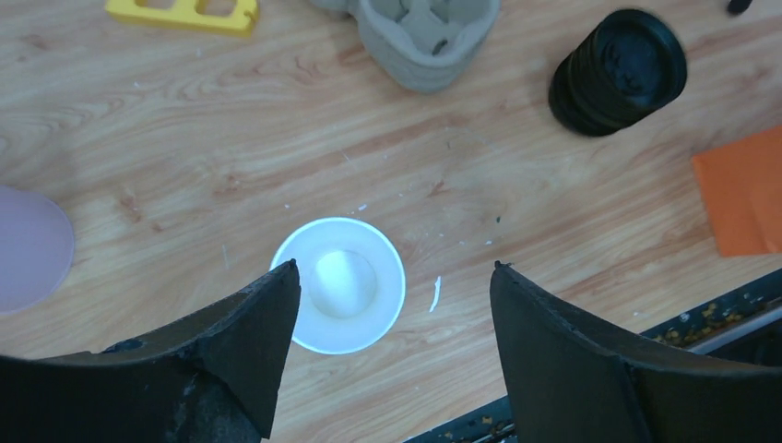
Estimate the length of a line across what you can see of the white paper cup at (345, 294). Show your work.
Physical size ≈ 8.9 cm
Edges: (321, 219), (363, 349)
Apparent size = √((363 - 321)² + (349 - 219)²) = 137 px
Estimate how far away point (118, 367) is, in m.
0.054
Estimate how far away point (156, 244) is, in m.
0.355
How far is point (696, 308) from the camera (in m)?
0.416
